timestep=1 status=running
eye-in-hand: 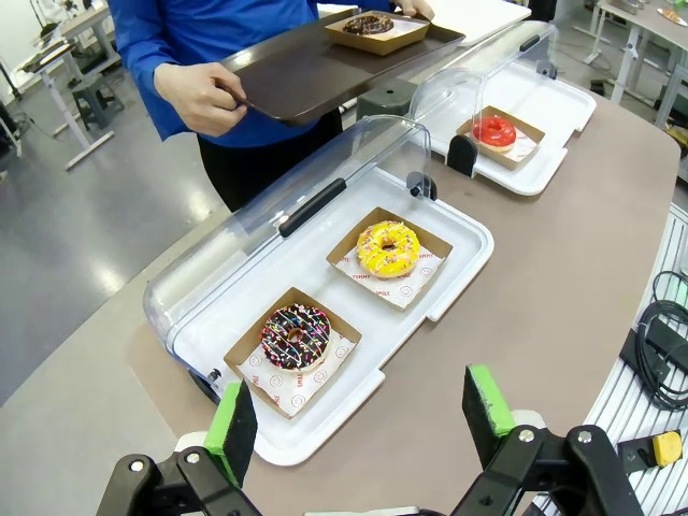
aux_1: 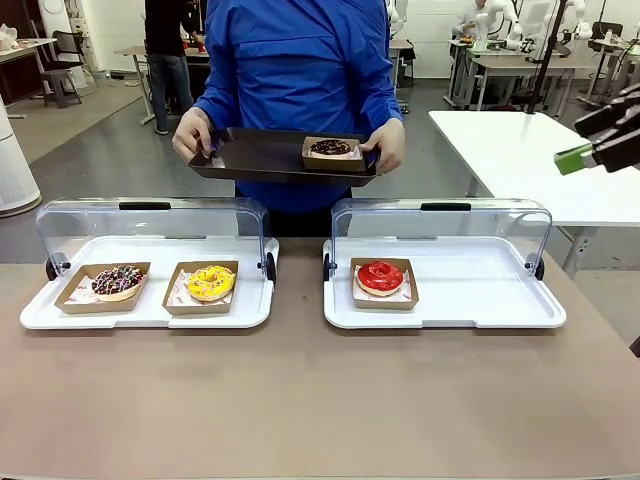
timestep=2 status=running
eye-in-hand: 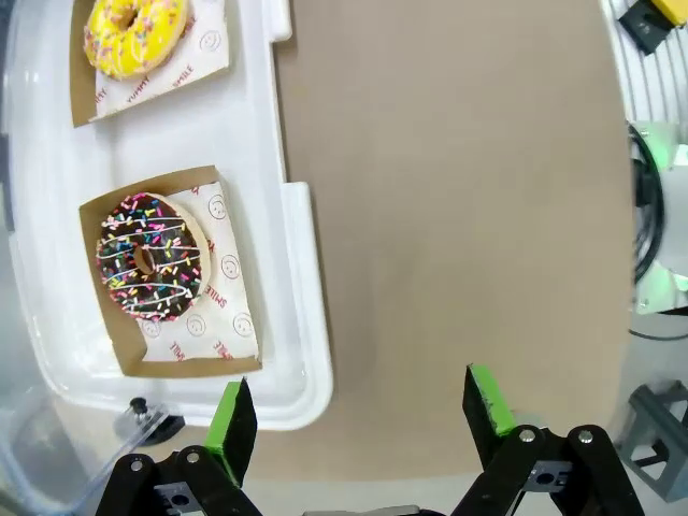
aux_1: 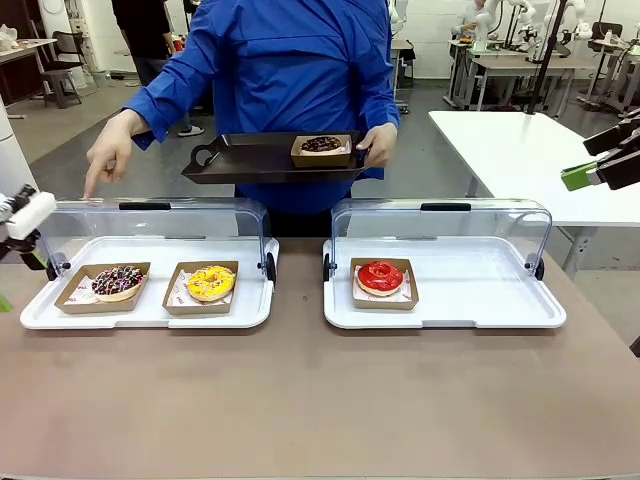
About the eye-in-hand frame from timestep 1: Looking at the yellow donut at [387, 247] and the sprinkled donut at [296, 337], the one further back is the yellow donut.
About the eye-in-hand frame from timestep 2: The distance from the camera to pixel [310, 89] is 10.0 inches.
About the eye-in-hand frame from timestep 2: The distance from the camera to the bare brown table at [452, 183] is 10.2 inches.
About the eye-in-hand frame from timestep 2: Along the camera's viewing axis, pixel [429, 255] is 10.7 inches out.
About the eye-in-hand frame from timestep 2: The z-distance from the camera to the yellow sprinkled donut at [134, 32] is 8.7 inches.
